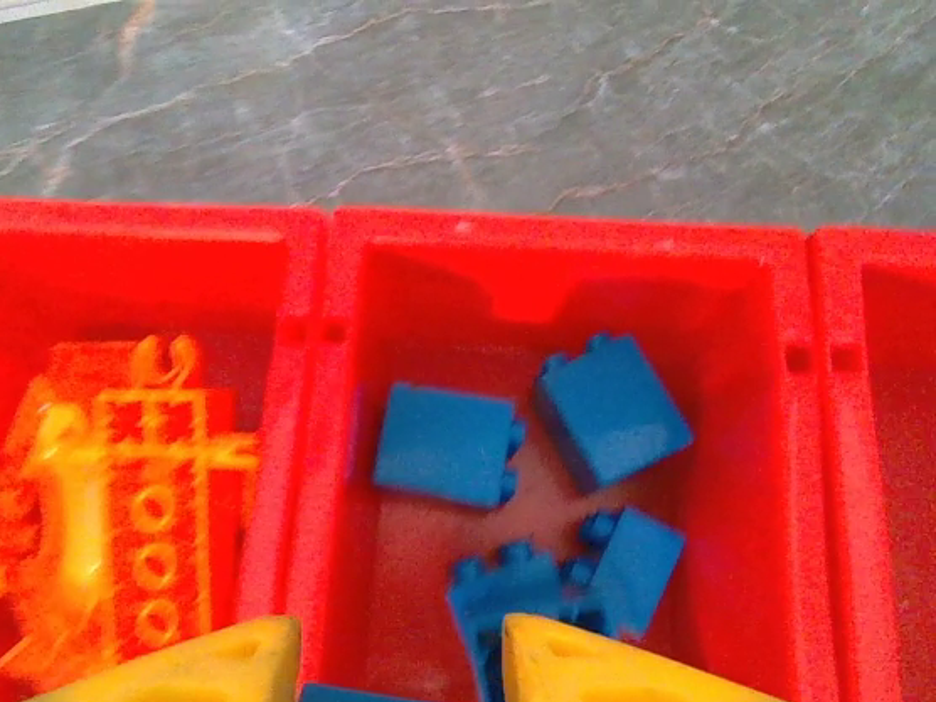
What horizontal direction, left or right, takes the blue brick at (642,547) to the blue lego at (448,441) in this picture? left
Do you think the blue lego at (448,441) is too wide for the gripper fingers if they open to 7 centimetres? no
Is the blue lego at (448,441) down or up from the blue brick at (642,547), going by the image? up
